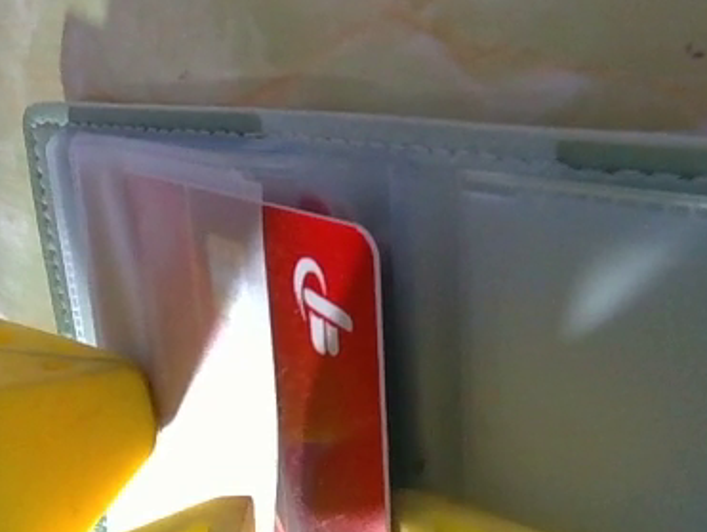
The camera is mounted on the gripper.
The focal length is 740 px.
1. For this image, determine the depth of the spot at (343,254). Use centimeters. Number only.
8.2
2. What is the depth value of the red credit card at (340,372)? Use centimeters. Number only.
8.7
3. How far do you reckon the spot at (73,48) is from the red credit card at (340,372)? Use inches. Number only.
3.1
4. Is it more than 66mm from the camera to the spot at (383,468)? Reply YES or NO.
YES
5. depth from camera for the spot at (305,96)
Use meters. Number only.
0.095
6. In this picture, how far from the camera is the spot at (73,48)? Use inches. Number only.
4.9
